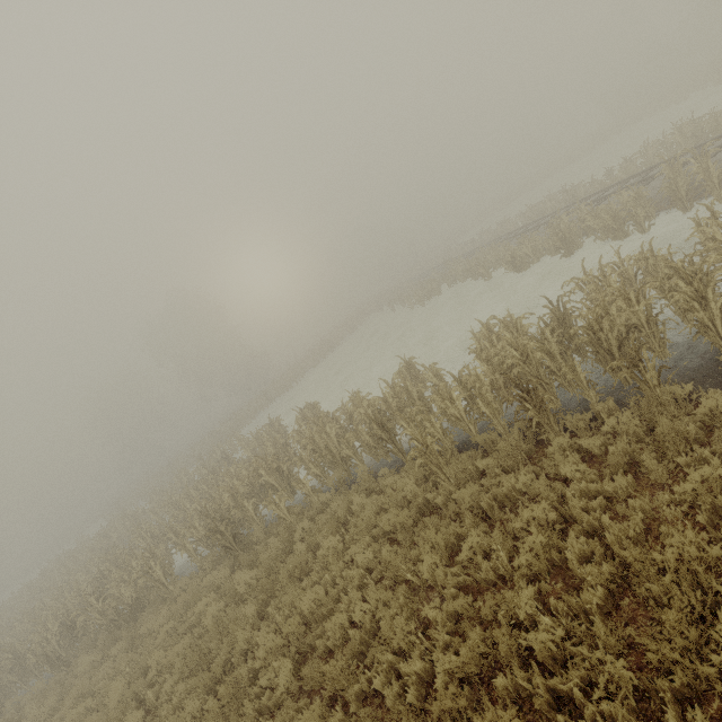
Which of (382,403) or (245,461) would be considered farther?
(245,461)

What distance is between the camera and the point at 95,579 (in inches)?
615

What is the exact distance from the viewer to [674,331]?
311 inches

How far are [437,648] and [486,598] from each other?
98 centimetres

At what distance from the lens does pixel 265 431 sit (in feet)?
63.5

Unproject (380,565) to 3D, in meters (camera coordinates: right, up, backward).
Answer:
(0.39, -4.08, -7.19)

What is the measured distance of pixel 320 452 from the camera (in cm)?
1204

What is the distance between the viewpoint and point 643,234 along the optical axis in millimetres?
13281

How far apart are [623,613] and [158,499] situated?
27.9 m

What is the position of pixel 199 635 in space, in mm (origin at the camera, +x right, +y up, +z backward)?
(-4169, -7074, -9297)

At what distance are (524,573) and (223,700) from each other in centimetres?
561

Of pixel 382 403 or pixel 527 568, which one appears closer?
pixel 527 568

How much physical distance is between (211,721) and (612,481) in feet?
25.1

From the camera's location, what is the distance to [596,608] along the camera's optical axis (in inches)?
165

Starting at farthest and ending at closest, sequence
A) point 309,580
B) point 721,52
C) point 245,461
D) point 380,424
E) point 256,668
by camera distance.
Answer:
point 721,52 > point 245,461 > point 380,424 > point 309,580 > point 256,668

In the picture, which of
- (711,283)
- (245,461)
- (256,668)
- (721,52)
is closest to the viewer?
(711,283)

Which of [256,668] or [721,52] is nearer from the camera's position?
[256,668]

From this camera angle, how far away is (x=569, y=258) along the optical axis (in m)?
16.6
